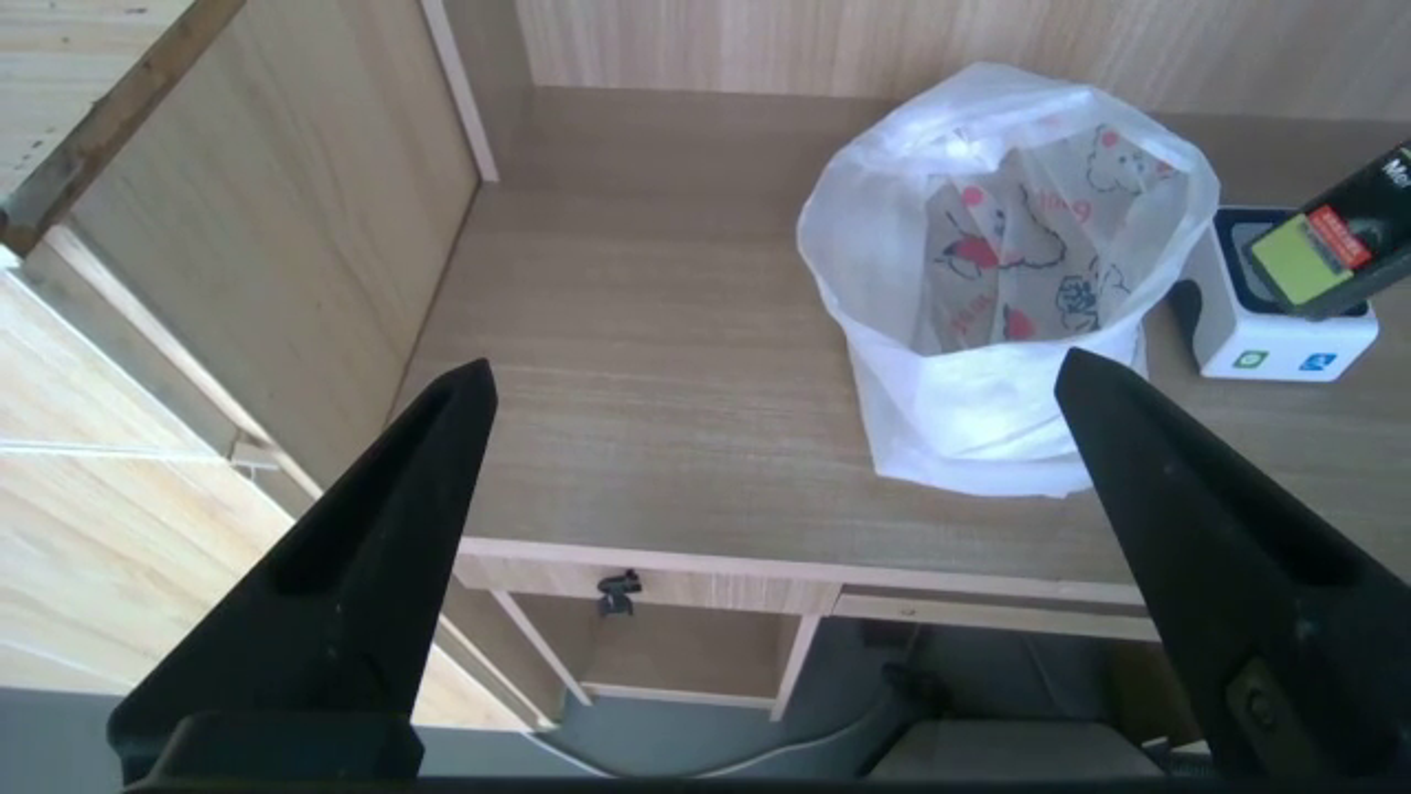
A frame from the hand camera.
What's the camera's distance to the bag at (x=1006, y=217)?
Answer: around 22.9 in
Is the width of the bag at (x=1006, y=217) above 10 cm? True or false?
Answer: true
